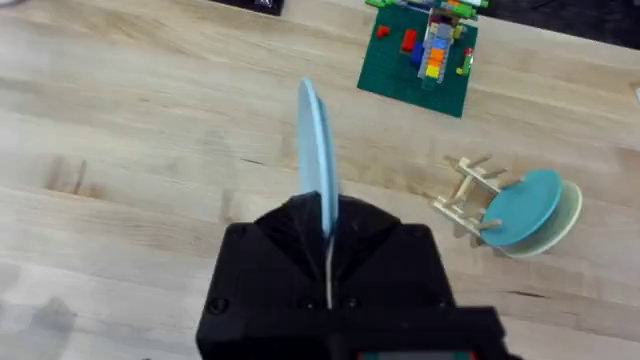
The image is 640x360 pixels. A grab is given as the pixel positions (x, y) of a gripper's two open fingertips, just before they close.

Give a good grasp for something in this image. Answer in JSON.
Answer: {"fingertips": [[454, 57], [475, 68]]}

